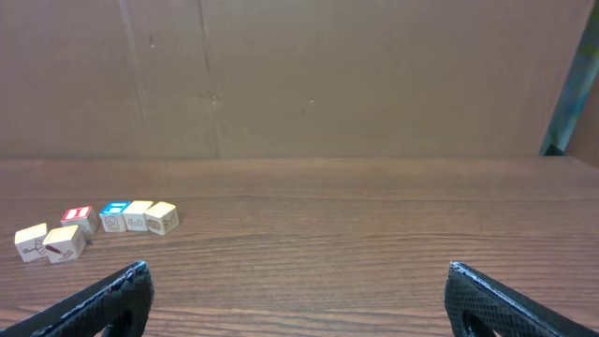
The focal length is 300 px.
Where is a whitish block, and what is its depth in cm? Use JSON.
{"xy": [30, 237], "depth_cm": 36.2}
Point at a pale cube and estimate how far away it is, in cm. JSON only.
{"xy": [80, 215], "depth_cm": 40.1}
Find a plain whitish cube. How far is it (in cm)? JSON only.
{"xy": [134, 212], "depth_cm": 40.9}
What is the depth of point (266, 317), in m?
0.29
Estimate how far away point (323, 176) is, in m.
0.56
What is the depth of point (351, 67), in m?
0.55
